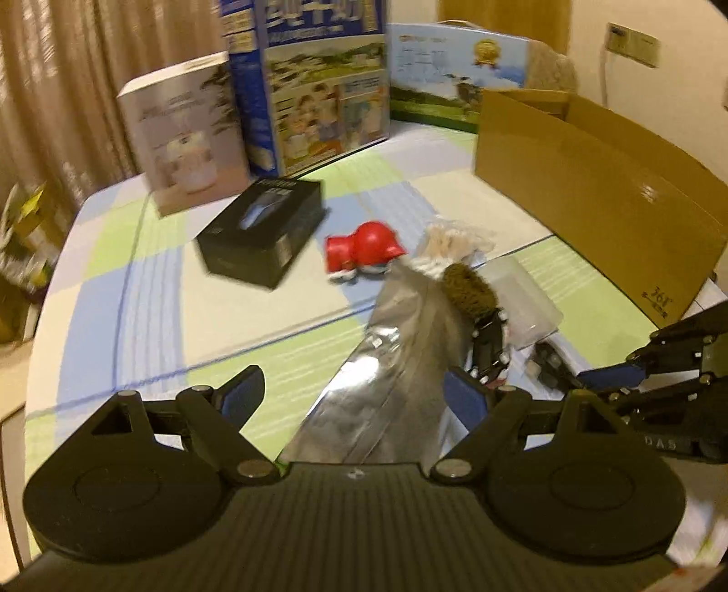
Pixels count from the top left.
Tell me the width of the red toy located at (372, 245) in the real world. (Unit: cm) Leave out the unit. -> 3.9
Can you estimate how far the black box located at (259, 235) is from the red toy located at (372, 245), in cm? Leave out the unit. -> 10.0
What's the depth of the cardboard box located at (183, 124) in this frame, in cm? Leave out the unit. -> 33.2
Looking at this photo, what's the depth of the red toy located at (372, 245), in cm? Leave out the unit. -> 28.5
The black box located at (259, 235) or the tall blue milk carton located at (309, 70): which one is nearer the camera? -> black box
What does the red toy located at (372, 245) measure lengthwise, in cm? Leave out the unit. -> 6.4
